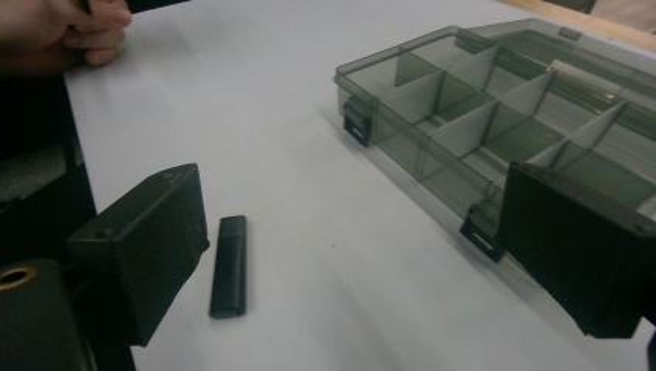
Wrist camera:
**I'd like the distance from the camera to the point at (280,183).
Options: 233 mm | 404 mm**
233 mm

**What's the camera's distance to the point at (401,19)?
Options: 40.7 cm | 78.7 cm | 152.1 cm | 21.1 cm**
40.7 cm

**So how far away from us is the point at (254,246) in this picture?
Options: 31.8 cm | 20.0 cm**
20.0 cm

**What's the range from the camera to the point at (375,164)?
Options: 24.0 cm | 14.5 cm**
24.0 cm

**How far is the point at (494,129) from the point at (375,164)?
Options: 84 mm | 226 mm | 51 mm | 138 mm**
84 mm

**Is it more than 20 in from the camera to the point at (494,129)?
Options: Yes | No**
No

